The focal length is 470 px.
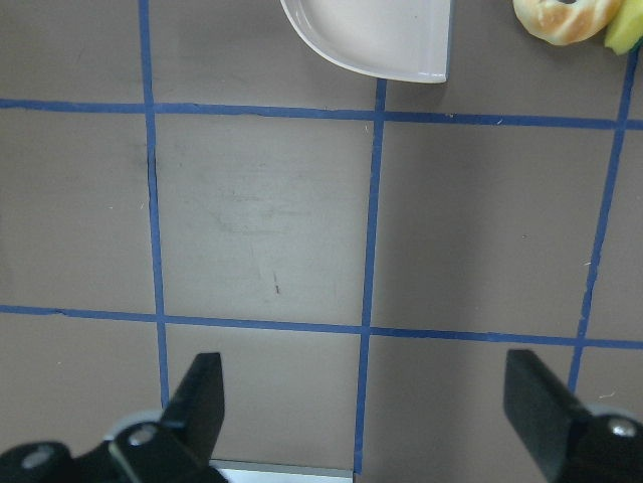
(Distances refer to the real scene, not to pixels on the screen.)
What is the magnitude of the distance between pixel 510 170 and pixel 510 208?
4.0 centimetres

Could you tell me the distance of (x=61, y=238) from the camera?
0.528 m

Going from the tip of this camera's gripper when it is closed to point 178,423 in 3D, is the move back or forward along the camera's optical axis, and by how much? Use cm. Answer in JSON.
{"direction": "back", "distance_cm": 5.2}

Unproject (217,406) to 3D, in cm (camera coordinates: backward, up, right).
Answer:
(-13.5, -4.8, -3.2)

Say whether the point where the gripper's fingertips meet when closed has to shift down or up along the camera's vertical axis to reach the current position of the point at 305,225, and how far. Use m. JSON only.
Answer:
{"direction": "up", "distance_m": 0.054}

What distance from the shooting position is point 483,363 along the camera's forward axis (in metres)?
0.537

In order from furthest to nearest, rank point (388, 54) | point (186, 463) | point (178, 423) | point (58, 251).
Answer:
1. point (58, 251)
2. point (388, 54)
3. point (178, 423)
4. point (186, 463)

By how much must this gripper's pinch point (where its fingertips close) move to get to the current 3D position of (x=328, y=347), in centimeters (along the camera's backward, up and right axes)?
(-38.4, -8.5, -1.3)

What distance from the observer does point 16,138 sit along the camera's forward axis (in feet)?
1.647

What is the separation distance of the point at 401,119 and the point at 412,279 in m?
0.171

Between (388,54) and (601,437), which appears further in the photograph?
(388,54)

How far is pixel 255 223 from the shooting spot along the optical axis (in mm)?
511

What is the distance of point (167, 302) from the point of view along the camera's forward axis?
0.540 metres

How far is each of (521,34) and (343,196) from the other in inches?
9.18

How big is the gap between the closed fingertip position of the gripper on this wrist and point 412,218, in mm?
355

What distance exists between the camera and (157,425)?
0.334 feet

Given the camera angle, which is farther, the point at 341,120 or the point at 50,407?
the point at 50,407

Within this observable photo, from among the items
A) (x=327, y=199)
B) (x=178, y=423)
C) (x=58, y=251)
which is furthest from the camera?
(x=58, y=251)

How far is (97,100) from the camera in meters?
0.487

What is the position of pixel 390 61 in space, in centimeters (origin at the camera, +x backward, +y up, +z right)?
(-45.6, 17.3, 5.9)

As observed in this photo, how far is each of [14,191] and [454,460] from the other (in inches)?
23.55

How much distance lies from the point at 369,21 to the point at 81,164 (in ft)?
1.101

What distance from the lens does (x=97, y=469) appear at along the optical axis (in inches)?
3.72

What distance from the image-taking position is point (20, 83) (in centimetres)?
48.7

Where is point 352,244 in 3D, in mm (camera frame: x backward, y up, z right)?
(-511, -4, 24)

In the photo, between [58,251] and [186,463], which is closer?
[186,463]

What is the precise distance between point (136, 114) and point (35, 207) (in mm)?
161
